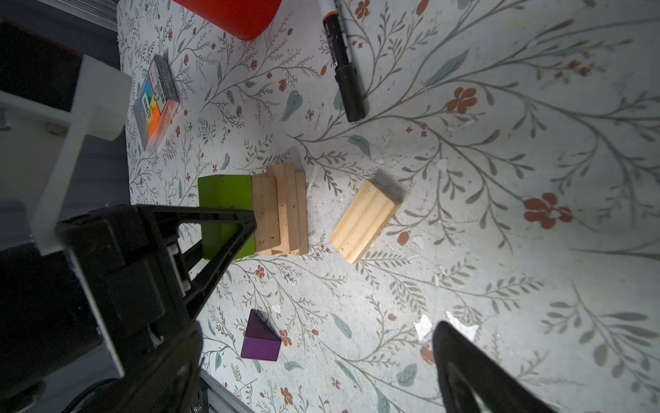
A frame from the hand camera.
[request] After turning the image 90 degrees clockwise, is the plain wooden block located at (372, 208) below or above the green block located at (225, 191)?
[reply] below
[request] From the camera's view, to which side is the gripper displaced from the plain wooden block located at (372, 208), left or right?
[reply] left
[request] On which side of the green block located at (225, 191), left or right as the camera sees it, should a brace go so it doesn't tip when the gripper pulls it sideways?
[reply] right
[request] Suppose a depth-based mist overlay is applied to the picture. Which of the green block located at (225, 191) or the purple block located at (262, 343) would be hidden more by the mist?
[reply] the purple block
